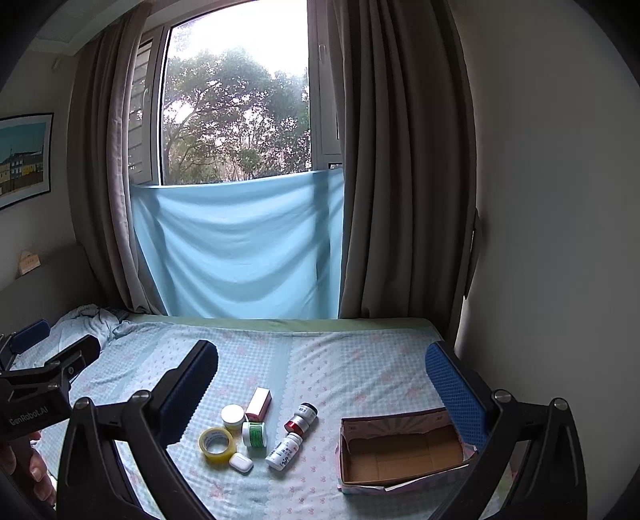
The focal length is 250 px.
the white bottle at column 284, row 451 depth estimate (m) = 0.469
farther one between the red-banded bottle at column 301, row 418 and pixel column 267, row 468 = red-banded bottle at column 301, row 418
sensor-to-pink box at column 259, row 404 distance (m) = 0.610
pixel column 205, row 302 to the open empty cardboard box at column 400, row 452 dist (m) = 1.227
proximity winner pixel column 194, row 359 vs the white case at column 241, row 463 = pixel column 194, row 359
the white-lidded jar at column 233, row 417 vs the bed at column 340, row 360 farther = bed
